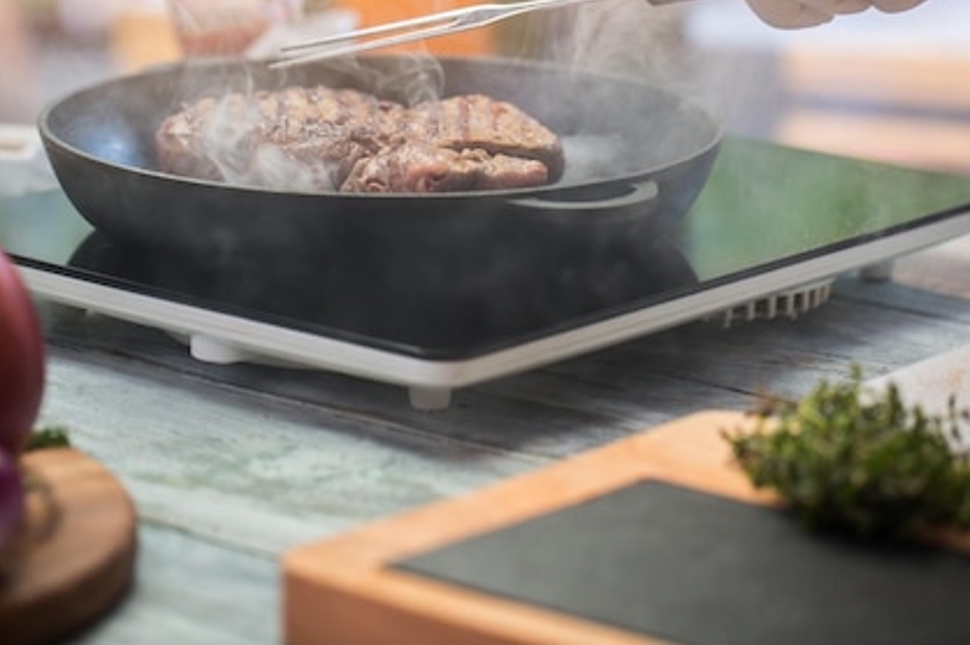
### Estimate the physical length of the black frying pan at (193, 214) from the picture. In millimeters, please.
255 millimetres

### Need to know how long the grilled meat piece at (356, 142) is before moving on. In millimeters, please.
165 millimetres

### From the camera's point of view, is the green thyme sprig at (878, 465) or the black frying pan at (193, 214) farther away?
The black frying pan

